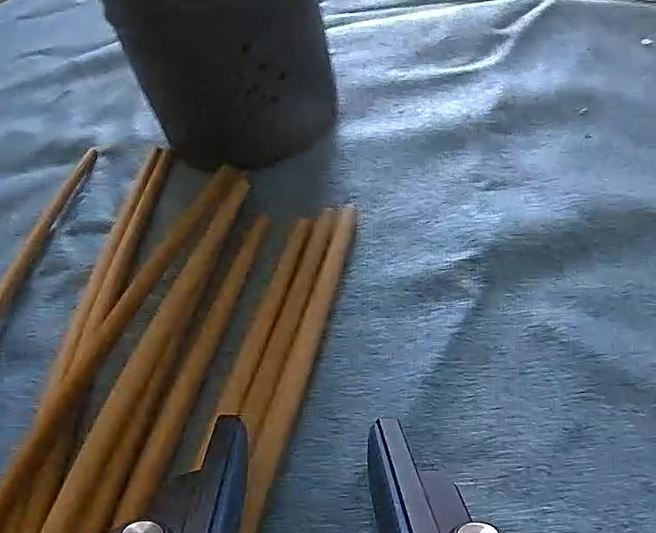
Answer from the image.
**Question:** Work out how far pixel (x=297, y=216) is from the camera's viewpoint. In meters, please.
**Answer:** 0.189 meters

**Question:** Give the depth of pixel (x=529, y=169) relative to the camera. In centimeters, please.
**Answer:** 18.4 centimeters

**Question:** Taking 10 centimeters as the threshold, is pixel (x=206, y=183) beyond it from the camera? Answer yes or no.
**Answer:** yes

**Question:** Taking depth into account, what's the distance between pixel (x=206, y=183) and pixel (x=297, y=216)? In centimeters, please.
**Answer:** 4.5 centimeters

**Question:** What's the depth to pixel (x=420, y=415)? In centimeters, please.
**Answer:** 13.9 centimeters

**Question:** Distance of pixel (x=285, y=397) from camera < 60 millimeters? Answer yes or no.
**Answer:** no

